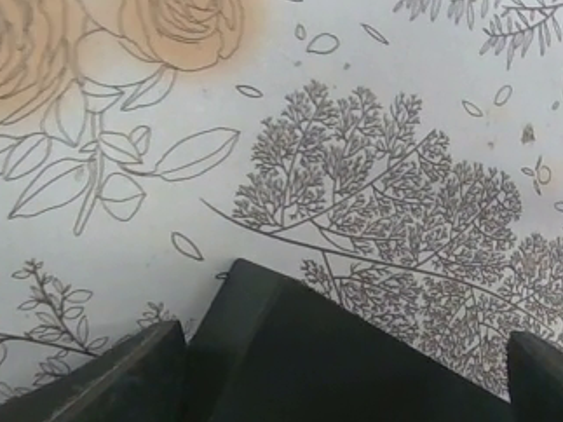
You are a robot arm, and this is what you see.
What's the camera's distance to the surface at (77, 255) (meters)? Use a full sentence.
The camera sees the surface at (77, 255) at a depth of 0.14m.
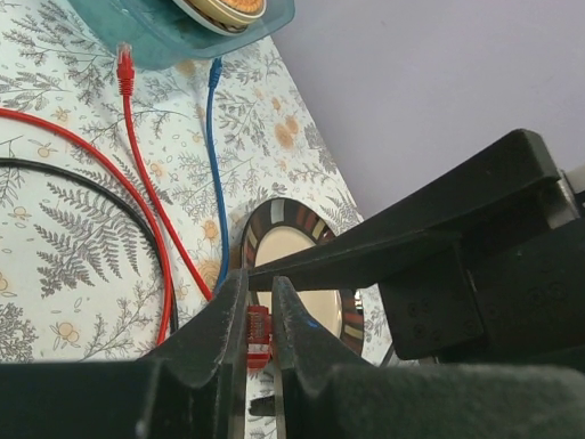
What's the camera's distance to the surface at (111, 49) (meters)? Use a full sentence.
The camera sees the surface at (111, 49) at a depth of 0.43m.
